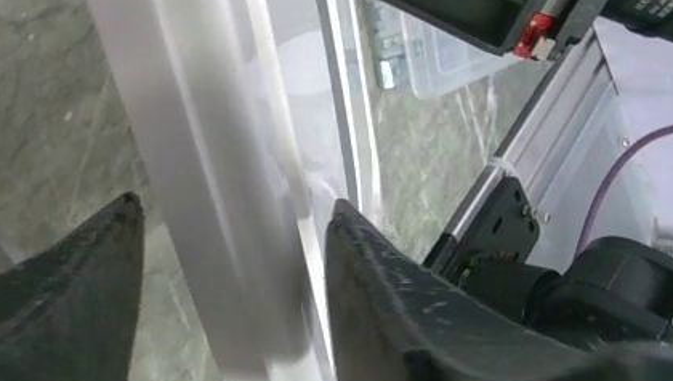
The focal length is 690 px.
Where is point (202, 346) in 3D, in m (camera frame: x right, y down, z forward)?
(-0.074, 0.084, 0.380)

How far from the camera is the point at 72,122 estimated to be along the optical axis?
0.312 meters

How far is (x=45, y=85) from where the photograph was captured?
300 mm

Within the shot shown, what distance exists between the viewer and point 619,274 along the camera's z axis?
445 millimetres

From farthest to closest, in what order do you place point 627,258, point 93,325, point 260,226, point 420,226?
point 420,226, point 627,258, point 260,226, point 93,325

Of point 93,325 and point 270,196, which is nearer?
point 93,325

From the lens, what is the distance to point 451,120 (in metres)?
0.522

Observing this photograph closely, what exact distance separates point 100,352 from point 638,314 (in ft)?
1.254

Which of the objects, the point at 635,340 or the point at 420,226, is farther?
the point at 420,226

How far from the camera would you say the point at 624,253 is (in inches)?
17.97

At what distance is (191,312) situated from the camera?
1.225ft

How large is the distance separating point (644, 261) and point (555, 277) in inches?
2.48

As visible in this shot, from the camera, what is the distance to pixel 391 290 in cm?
9.5

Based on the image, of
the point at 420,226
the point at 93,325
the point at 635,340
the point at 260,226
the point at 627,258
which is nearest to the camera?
the point at 93,325

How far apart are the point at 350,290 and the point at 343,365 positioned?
14mm

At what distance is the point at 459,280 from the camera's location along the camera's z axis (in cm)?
51.7

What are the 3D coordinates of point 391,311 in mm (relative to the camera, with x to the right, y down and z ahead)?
(7, 15, 88)

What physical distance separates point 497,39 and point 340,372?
200 millimetres

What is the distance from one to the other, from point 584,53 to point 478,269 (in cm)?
26.0

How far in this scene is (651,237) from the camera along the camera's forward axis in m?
0.793

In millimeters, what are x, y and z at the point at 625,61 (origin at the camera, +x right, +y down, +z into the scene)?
(271, -123, 675)

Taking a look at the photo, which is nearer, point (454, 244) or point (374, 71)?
point (374, 71)

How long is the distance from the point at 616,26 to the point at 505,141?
0.589 feet
